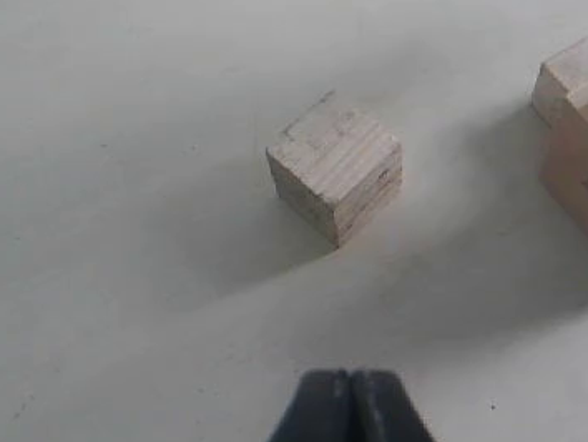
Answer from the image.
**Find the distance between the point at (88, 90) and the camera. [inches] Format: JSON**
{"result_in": 19.6}

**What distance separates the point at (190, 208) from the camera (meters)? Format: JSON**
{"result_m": 0.455}

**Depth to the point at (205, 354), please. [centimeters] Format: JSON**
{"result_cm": 41.8}

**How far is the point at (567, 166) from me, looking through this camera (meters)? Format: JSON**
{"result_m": 0.402}

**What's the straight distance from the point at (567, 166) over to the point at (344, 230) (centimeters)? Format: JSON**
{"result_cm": 11.7}

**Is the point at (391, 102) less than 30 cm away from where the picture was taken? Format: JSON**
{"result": false}

